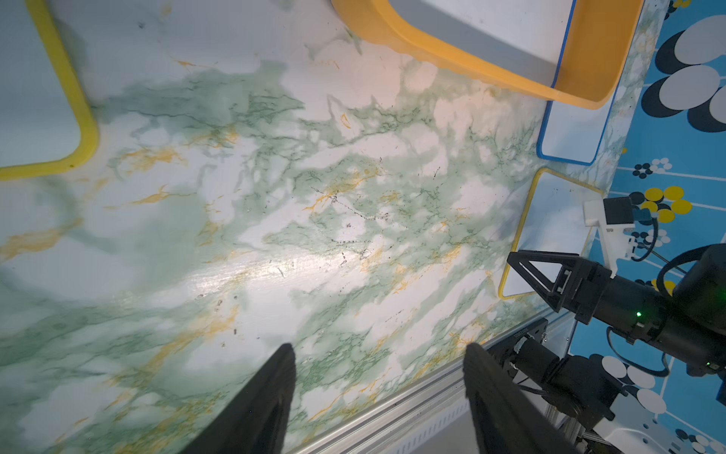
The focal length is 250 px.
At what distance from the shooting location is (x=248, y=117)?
0.184 metres

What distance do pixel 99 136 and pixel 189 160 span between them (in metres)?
0.044

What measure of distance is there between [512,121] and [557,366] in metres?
0.313

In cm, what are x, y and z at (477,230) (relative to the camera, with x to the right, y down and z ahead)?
(15.0, 1.9, 36.1)

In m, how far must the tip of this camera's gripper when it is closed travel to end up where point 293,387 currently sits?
0.032

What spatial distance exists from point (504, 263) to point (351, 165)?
0.329m

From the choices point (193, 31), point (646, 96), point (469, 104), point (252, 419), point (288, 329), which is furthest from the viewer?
point (646, 96)

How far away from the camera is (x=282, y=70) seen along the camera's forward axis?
188 mm

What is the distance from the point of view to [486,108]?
0.312 meters

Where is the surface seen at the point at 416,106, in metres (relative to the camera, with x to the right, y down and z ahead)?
(0.046, -0.104, 0.257)

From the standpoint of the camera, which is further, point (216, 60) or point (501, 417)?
point (216, 60)

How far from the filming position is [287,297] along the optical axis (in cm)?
23.4

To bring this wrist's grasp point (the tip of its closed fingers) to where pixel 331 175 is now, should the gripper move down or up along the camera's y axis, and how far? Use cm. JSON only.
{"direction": "up", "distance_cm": 8.5}

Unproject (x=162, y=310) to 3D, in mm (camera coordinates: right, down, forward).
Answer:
(-154, 64, 186)

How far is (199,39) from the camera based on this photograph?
0.525 feet

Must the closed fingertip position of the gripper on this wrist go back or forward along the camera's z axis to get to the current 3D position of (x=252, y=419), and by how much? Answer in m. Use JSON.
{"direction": "back", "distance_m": 0.030}

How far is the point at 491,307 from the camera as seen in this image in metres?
0.434

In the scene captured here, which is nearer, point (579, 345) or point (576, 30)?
point (576, 30)

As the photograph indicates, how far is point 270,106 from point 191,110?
0.050 m

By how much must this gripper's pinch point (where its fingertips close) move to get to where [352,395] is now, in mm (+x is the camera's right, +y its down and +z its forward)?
(-23, 153, 214)

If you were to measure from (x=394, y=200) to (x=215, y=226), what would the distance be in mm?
164

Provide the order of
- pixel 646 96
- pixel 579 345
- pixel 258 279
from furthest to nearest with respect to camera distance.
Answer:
pixel 579 345 → pixel 646 96 → pixel 258 279

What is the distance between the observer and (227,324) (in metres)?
0.213

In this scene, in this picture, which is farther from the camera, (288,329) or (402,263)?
(402,263)

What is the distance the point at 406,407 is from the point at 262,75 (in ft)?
1.398

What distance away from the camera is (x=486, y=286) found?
0.410m

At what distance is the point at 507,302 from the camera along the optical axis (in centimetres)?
46.2
